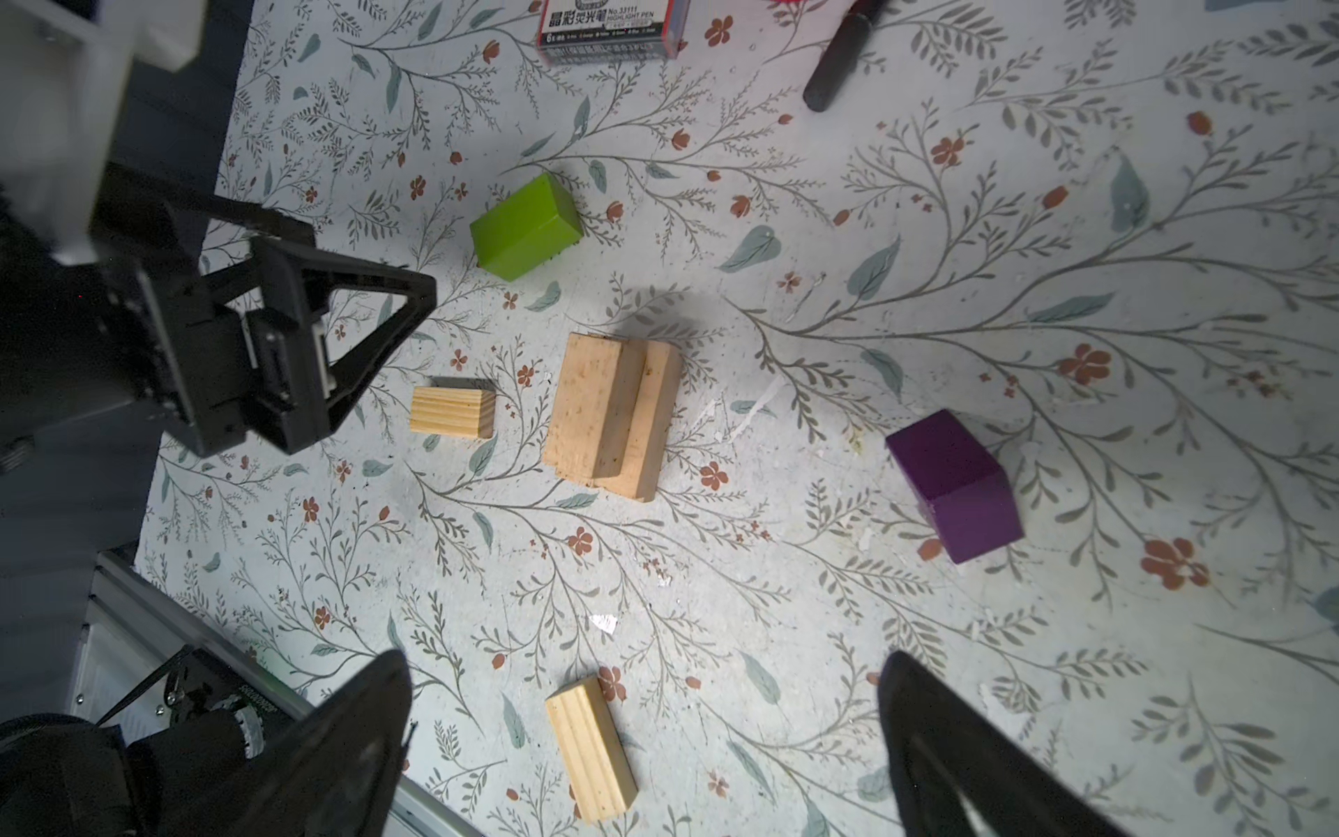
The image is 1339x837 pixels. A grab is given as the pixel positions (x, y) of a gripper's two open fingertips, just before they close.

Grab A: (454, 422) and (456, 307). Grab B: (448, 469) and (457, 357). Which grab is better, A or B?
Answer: B

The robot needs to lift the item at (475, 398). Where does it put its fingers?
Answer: [[452, 452], [460, 375]]

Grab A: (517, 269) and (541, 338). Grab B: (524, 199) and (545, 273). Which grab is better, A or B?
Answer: B

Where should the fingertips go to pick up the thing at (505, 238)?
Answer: [[509, 190], [554, 289]]

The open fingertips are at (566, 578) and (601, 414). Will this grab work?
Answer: No

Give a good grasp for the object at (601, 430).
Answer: [[553, 383], [697, 436]]

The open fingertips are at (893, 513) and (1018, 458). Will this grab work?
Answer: Yes

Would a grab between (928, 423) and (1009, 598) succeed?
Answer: No

